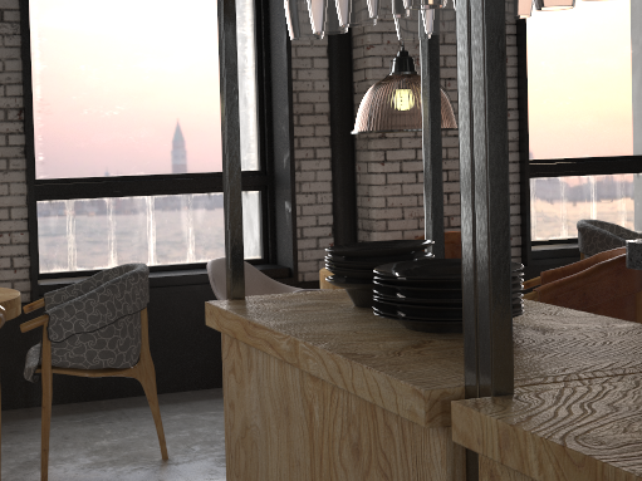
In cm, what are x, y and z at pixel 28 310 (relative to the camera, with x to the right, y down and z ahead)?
(-139, 34, 521)

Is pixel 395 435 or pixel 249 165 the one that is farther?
pixel 249 165

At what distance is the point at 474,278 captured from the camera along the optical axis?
5.70 feet

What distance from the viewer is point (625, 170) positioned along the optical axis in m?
8.03

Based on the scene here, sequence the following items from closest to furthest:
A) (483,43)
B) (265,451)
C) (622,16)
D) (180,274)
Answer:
(483,43), (265,451), (180,274), (622,16)

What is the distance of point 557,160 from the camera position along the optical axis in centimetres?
780

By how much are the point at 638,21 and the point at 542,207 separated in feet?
5.01

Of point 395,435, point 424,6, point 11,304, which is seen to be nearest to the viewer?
point 395,435

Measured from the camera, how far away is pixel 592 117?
7944mm

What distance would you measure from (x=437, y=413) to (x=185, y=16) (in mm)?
5325

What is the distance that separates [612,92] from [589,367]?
6412 mm

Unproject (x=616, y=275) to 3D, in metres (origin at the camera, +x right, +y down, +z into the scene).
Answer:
(1.30, 0.15, 5.07)

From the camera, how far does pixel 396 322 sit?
2.42 meters

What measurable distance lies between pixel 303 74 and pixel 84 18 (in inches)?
53.5

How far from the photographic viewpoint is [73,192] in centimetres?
645

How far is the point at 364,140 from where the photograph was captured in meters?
6.68

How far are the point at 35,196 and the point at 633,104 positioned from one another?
169 inches

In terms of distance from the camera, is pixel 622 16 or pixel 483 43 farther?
pixel 622 16

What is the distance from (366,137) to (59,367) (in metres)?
2.59

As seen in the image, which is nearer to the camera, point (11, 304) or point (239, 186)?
point (239, 186)

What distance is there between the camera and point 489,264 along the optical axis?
169 cm

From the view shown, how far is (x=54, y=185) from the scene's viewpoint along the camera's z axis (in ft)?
21.0

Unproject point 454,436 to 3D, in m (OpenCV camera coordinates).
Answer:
(0.19, 0.29, 1.68)
